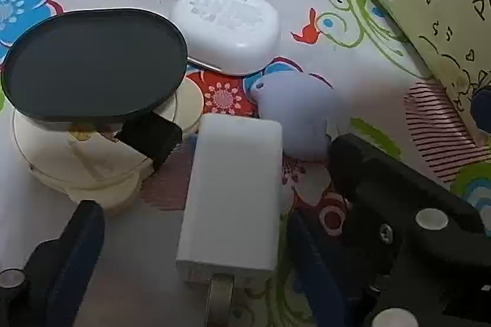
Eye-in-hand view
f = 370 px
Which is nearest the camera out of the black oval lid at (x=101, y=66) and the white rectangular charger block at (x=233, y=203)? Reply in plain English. Going with the white rectangular charger block.
